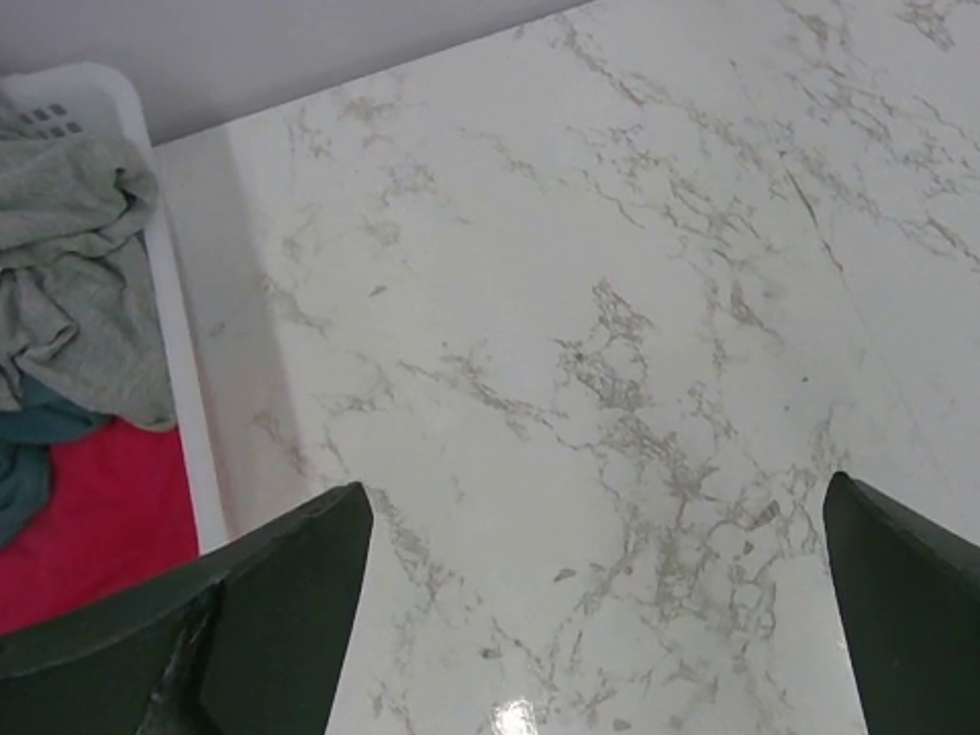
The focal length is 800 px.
How far must the jaws travel forward to reach the level of the cloth @ (43, 266)?
23.7 centimetres
Where is the cloth @ (43, 266) left-right relative to the gripper fingers, and how far?
left: 28.9 centimetres
